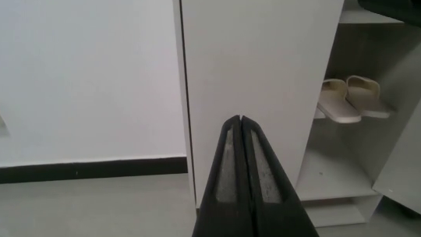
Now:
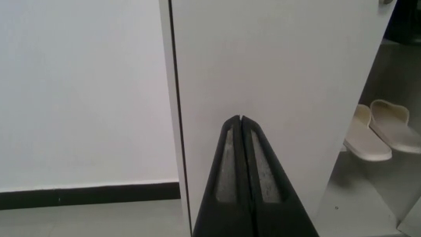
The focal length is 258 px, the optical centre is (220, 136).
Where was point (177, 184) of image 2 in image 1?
[184, 159]
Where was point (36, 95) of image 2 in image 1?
[61, 76]
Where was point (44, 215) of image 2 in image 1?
[63, 187]
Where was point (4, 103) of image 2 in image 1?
[33, 83]
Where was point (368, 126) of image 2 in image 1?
[344, 98]
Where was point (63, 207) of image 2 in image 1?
[80, 180]
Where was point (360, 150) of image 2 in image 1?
[334, 115]
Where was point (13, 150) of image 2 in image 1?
[39, 127]
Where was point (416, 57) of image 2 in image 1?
[384, 39]
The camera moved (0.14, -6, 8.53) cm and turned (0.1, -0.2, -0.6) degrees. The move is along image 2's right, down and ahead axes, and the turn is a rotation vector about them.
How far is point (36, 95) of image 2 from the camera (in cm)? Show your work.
Match in image 1: (61, 76)
Lens distortion: small
Corrected for the turn = (61, 76) rotated by (-0.1, 0.2, 0.6) degrees = (63, 75)
Disparity in x = 63 − 36 = 27 px
Pixels from centre = 63 − 220 = -157 px
Depth = (focal length × move right − pixels from centre × move ahead) ÷ disparity = (258 × 0.14 − (-157) × 8.53) ÷ 27 = (36.12 − (-1339.21)) ÷ 27 = 1375.33 ÷ 27 = 50.9 cm
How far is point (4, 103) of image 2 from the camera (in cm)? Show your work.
Match in image 1: (33, 83)
Lens distortion: small
Corrected for the turn = (33, 83) rotated by (-0.1, 0.2, 0.6) degrees = (35, 82)
Disparity in x = 35 − 4 = 31 px
Pixels from centre = 35 − 220 = -185 px
Depth = (focal length × move right − pixels from centre × move ahead) ÷ disparity = (258 × 0.14 − (-185) × 8.53) ÷ 31 = (36.12 − (-1578.05)) ÷ 31 = 1614.17 ÷ 31 = 52.1 cm
